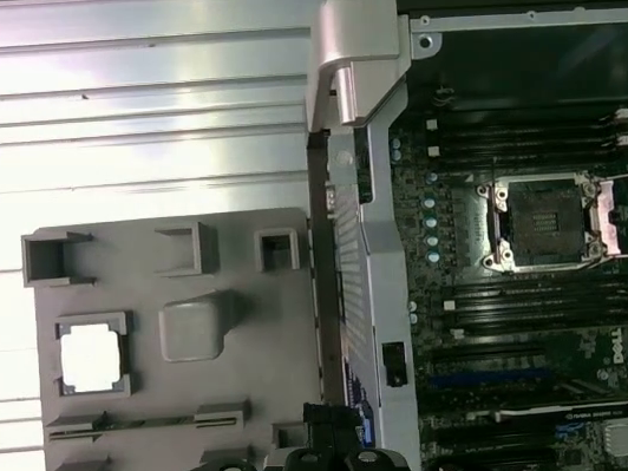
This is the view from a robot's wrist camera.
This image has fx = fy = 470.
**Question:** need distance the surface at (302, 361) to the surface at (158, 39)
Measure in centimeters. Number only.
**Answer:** 28.6

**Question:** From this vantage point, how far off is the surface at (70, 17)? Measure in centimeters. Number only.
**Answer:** 37.9

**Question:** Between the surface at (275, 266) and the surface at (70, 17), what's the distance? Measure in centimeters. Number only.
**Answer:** 26.6

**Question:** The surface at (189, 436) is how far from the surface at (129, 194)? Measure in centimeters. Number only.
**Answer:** 19.7

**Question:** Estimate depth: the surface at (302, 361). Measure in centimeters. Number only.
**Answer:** 36.5

